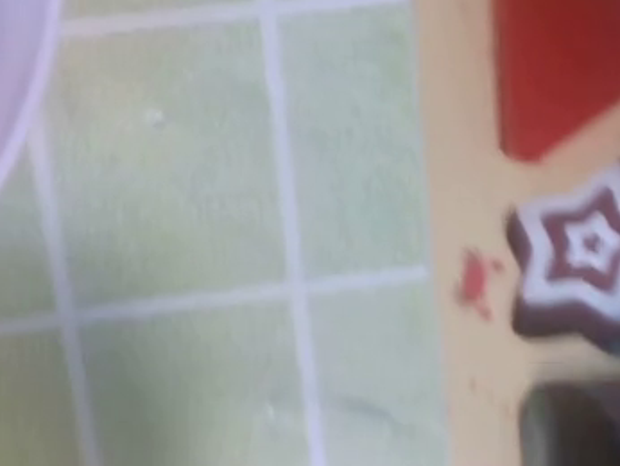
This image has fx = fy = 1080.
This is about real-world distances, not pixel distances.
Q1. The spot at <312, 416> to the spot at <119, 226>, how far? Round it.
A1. They're about 5 cm apart.

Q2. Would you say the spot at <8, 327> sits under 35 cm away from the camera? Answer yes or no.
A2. Yes.

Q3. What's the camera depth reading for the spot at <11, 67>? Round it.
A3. 17 cm.

